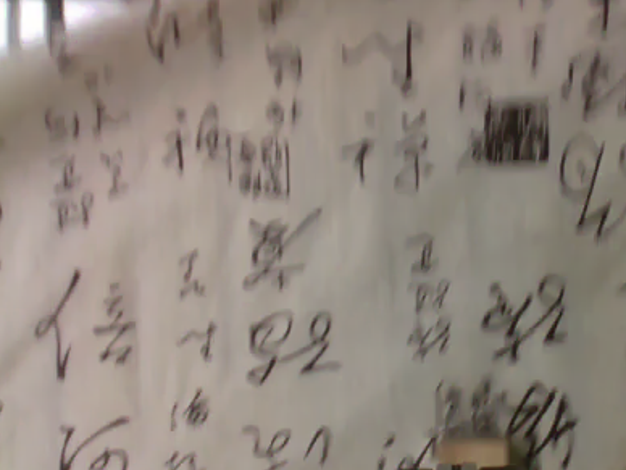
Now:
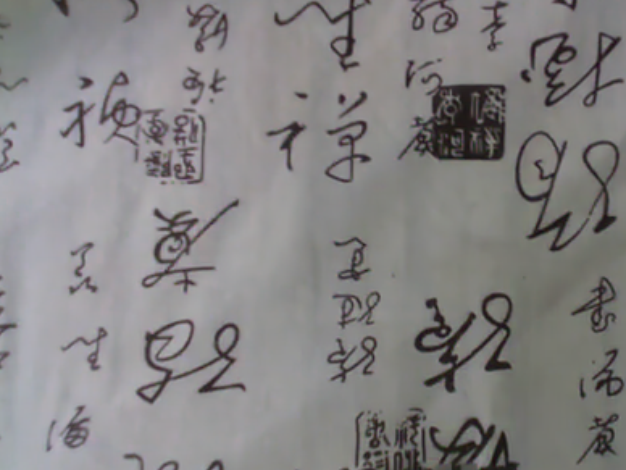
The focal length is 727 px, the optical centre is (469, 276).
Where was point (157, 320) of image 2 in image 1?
[259, 313]
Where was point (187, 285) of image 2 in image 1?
[282, 283]
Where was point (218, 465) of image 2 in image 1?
[323, 433]
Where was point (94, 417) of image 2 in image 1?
[211, 399]
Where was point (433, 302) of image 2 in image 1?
[496, 287]
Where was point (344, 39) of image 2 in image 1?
[404, 67]
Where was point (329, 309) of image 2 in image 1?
[406, 297]
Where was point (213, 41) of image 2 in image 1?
[290, 75]
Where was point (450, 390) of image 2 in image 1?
[515, 360]
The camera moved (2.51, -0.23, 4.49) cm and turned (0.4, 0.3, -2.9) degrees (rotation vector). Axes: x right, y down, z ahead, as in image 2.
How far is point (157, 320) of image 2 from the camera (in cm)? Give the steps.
Same point in image 1: (259, 313)
Lens distortion: small
Corrected for the turn = (259, 313) rotated by (-0.4, -0.3, 2.9) degrees = (253, 307)
Disparity in x = 253 - 157 = 96 px
Pixels from centre = 253 - 469 = -216 px
Depth = (focal length × move right - pixels from centre × move ahead) / disparity = (727 × 2.51 - (-216) × 4.49) / 96 = (1824.77 - (-969.84)) / 96 = 2794.61 / 96 = 29.1 cm
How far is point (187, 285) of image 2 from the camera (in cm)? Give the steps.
Same point in image 1: (282, 283)
Lens distortion: small
Corrected for the turn = (282, 283) rotated by (-0.4, -0.3, 2.9) degrees = (278, 279)
Disparity in x = 278 - 187 = 91 px
Pixels from centre = 278 - 469 = -191 px
Depth = (focal length × move right - pixels from centre × move ahead) / disparity = (727 × 2.51 - (-191) × 4.49) / 91 = (1824.77 - (-857.59)) / 91 = 2682.36 / 91 = 29.5 cm
